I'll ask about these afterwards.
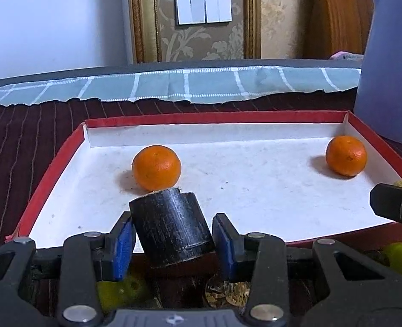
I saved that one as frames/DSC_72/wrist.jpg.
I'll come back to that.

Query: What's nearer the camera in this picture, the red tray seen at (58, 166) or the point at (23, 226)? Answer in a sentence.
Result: That would be the point at (23, 226).
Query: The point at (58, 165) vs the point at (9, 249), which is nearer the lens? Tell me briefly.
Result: the point at (9, 249)
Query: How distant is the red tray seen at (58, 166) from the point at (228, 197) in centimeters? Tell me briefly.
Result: 15.6 cm or so.
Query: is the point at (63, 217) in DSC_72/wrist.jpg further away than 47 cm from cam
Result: No.
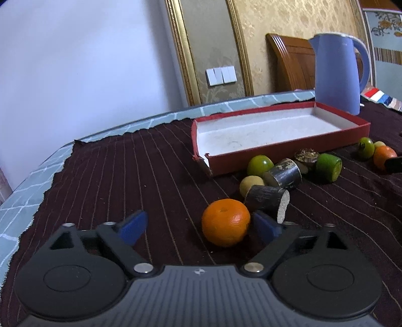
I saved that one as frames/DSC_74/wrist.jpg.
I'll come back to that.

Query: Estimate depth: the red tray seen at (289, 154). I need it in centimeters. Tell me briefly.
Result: About 23.9 cm.
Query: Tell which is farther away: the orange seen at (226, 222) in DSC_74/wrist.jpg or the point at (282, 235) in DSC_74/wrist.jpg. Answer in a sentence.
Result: It's the orange seen at (226, 222) in DSC_74/wrist.jpg.
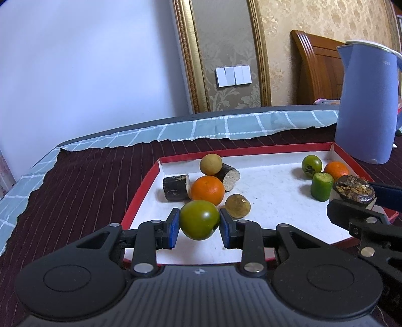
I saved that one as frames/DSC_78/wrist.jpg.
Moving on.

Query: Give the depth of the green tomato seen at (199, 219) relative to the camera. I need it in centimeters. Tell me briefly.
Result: Looks like 13.4 cm.
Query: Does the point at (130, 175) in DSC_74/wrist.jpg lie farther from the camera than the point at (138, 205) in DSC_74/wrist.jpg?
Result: Yes.
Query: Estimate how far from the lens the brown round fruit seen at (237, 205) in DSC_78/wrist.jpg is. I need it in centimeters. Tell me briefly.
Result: Around 21.0 cm.
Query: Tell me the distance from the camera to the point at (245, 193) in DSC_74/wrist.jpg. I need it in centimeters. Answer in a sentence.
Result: The point at (245, 193) in DSC_74/wrist.jpg sits about 19.2 cm away.
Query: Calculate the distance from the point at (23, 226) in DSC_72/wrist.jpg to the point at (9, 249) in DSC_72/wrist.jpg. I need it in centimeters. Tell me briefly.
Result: Roughly 13.1 cm.
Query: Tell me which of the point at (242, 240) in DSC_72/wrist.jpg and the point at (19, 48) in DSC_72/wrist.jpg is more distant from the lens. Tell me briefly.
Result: Looks like the point at (19, 48) in DSC_72/wrist.jpg.
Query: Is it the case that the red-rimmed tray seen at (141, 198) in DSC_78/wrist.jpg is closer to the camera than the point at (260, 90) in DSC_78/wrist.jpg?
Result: Yes.
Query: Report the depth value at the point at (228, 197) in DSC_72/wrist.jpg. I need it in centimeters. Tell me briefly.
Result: Around 28.0 cm.
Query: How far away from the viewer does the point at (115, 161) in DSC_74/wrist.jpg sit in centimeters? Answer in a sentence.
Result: The depth is 38.1 cm.
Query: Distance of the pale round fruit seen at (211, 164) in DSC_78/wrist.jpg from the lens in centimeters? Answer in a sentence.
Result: It's 24.6 cm away.
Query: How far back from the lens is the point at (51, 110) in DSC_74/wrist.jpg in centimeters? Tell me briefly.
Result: Looks like 74.6 cm.
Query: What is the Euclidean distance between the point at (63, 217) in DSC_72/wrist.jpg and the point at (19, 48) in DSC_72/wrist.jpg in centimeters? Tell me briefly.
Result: Best guess: 78.6 cm.
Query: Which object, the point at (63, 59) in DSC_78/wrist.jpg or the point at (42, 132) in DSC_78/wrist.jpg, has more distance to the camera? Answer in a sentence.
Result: The point at (42, 132) in DSC_78/wrist.jpg lies farther out.
